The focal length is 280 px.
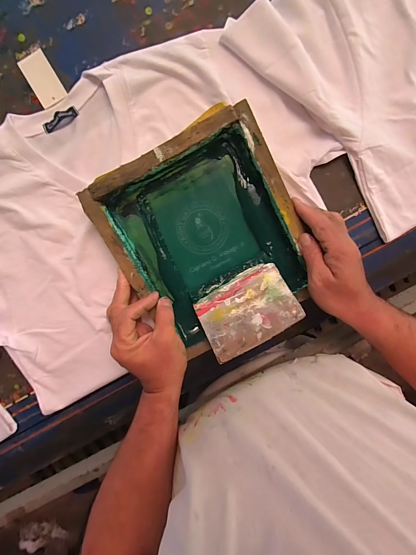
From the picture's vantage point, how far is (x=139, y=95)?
37.3 cm

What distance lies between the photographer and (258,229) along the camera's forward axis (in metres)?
0.398

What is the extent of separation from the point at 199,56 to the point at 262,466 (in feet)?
1.576

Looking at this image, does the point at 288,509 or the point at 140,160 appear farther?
the point at 140,160

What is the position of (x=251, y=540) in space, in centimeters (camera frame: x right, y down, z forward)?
(3.2, 19.5, 20.7)

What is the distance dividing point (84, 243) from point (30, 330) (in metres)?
0.160

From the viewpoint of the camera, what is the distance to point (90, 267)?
1.355ft

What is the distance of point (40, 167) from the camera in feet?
1.273

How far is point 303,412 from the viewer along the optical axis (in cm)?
28.8

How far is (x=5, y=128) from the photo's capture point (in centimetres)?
37.9

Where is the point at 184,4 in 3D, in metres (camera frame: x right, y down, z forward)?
(-0.031, -0.365, 0.371)

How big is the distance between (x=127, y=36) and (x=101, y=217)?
252mm

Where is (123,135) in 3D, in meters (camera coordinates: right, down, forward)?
(-0.118, -0.196, 0.386)

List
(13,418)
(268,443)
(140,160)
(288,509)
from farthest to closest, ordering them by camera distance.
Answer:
(13,418) > (140,160) > (268,443) > (288,509)

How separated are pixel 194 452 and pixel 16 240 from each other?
0.375 metres

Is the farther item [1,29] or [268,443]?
[1,29]

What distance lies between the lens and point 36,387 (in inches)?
16.96

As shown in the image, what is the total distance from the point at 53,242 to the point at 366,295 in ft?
1.405

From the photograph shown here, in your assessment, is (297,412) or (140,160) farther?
(140,160)

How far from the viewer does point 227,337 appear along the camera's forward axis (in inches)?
14.34

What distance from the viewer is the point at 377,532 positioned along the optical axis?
179mm

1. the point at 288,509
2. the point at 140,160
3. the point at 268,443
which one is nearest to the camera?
the point at 288,509

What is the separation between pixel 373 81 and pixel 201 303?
14.89 inches
